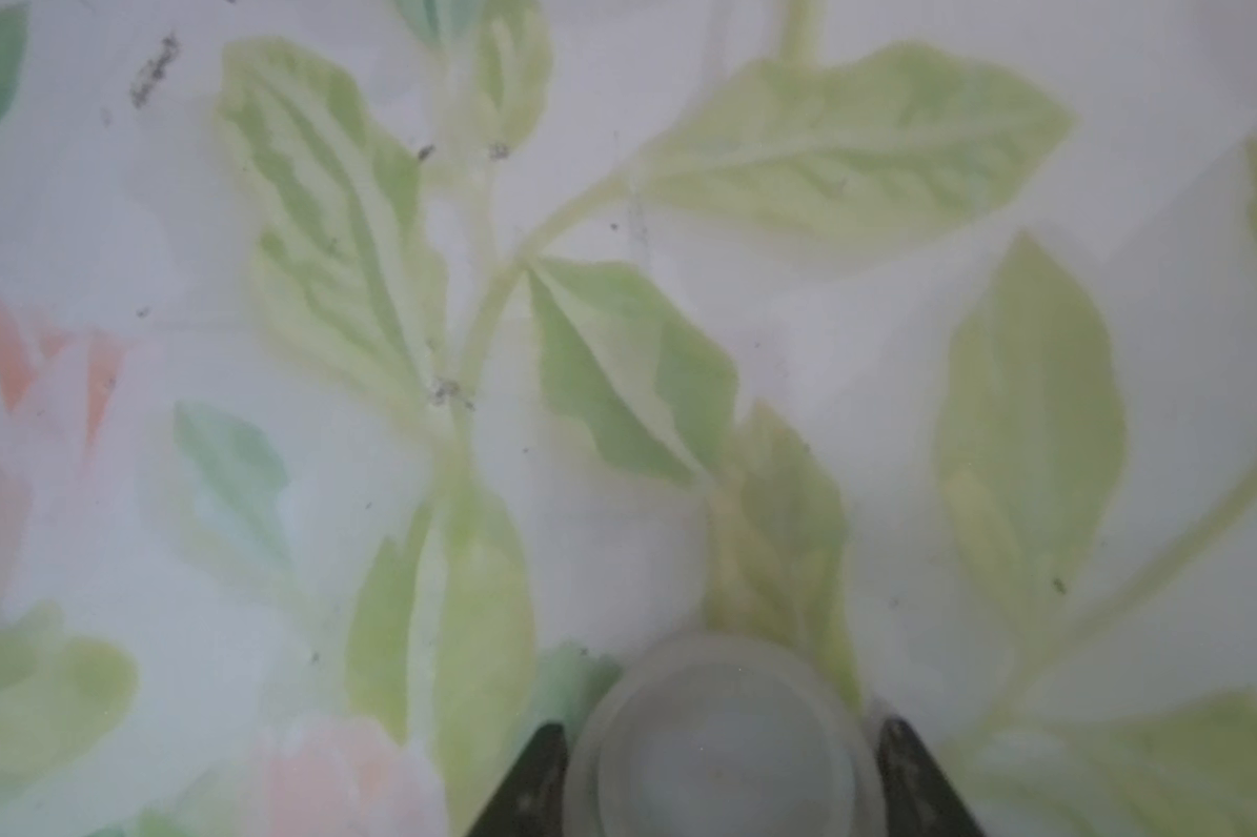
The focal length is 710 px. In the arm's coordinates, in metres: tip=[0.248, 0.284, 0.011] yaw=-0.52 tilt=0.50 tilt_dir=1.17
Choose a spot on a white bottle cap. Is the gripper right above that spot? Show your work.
White bottle cap: pixel (720, 790)
Spot straight below the gripper: (725, 751)
Gap right in the picture: about 0.000 m
Gap up in the picture: about -0.004 m
Picture right, in the arm's axes = (cos(yaw), sin(yaw)) = (cos(-0.52), sin(-0.52)) = (0.868, -0.497)
Picture up, in the arm's axes = (-sin(yaw), cos(yaw)) = (0.497, 0.868)
Move = gap right * picture right + gap up * picture up = 0.000 * (0.868, -0.497) + (-0.004) * (0.497, 0.868) = (-0.002, -0.003) m
Target = tip + move = (0.248, 0.284) + (-0.002, -0.003) = (0.246, 0.281) m
Distance to move = sqrt((-0.002)^2 + (-0.003)^2) = 0.004 m
Lined up (within 0.02 m)? 0.004 < 0.02, so yes
